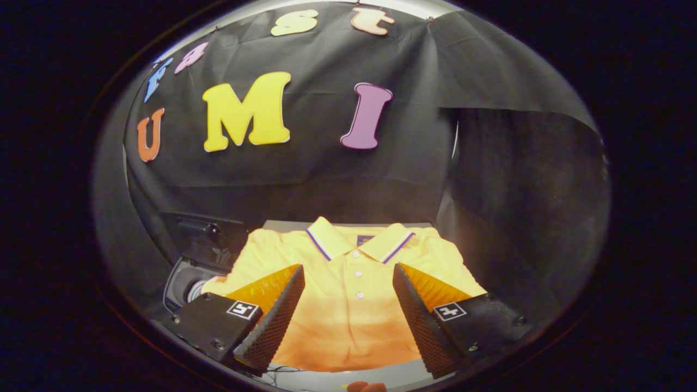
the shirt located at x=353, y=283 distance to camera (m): 0.19
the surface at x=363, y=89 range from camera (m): 0.50
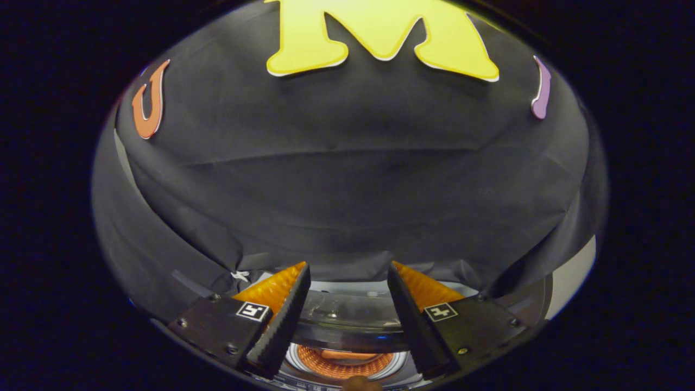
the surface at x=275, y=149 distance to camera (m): 0.33
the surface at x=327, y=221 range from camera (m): 0.47
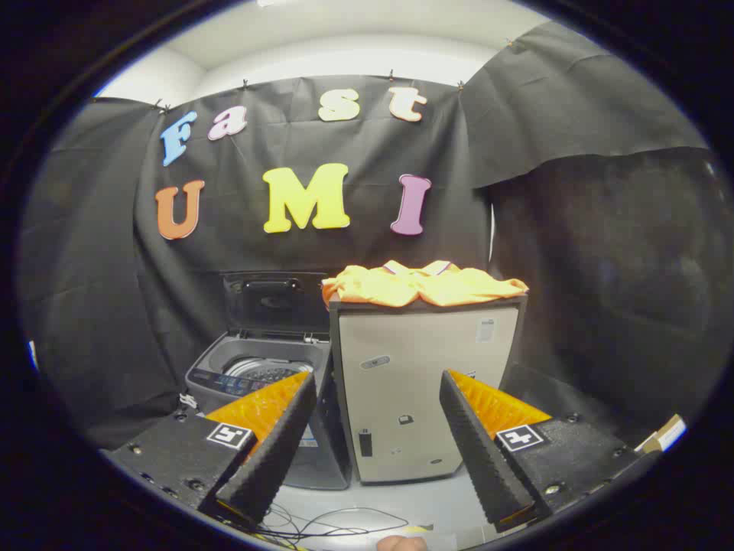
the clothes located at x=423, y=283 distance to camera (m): 0.49
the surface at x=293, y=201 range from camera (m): 0.96
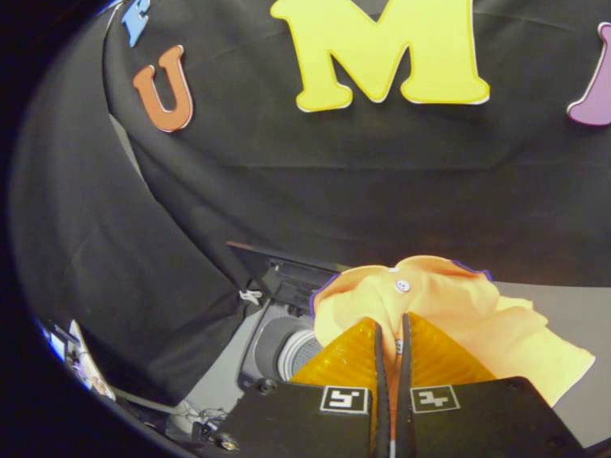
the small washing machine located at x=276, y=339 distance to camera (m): 0.57
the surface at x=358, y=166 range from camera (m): 0.57
